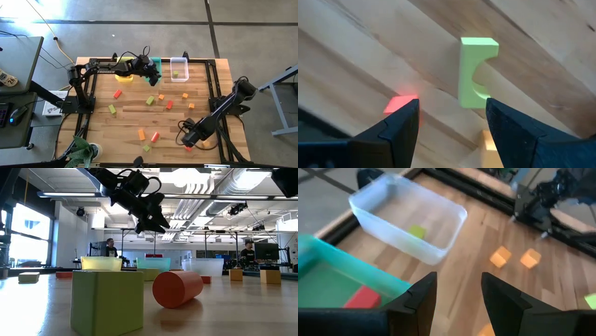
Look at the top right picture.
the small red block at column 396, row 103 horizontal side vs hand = left
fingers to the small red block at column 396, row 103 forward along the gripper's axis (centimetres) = 5.7
